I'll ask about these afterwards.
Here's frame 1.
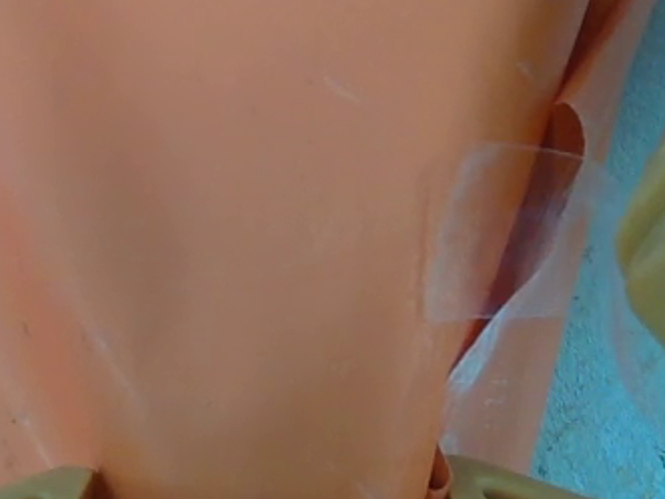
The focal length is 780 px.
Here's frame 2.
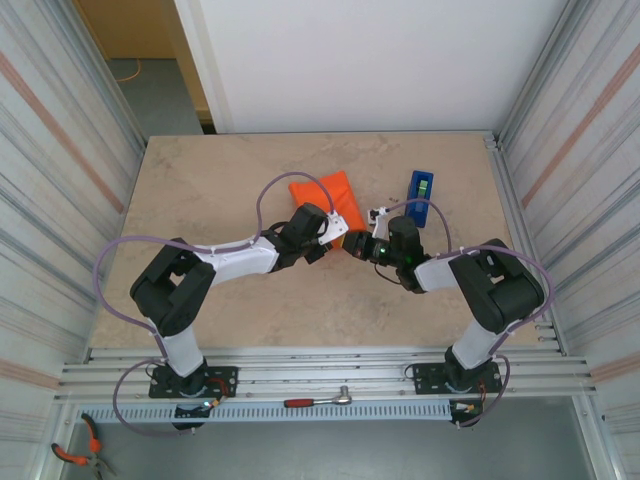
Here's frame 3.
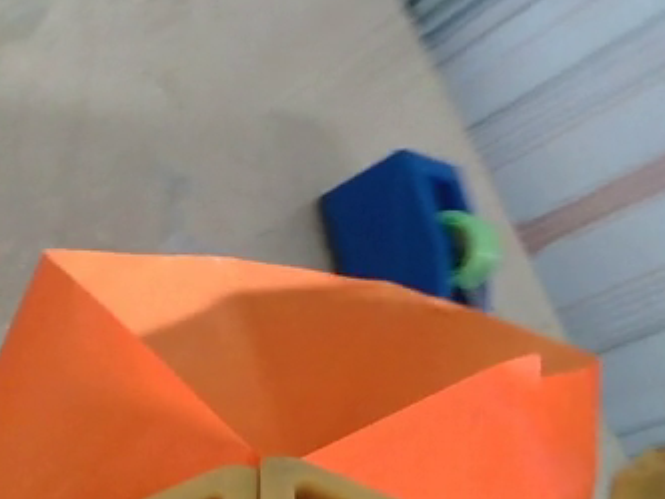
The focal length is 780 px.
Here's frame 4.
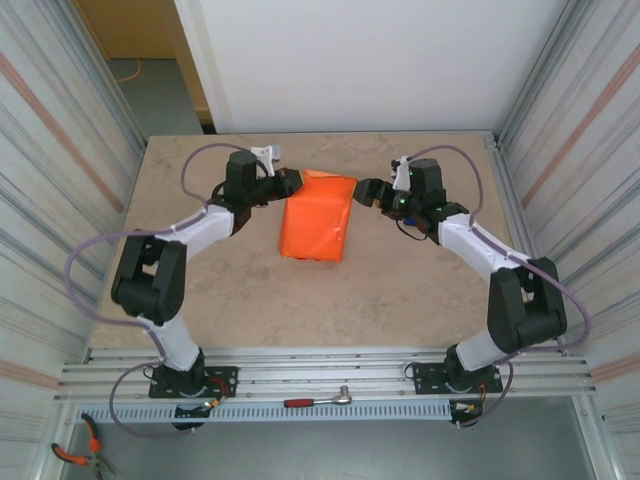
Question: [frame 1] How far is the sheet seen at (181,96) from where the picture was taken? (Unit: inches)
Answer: 3.4 in.

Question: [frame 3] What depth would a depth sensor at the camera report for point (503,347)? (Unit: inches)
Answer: 7.1 in.

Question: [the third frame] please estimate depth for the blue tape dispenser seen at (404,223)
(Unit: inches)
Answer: 16.6 in.

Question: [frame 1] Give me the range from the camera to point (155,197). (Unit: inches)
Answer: 3.3 in.

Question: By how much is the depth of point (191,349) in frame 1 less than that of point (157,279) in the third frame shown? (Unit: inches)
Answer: 2.3 in.

